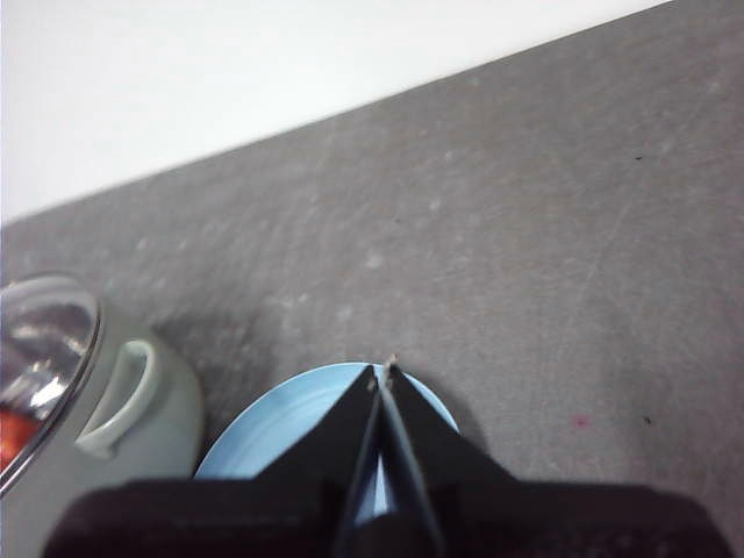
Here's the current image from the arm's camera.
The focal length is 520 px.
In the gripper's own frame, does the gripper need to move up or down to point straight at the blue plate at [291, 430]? Down.
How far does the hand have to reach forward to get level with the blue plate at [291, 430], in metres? 0.213 metres.
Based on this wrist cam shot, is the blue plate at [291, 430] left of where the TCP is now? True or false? True.
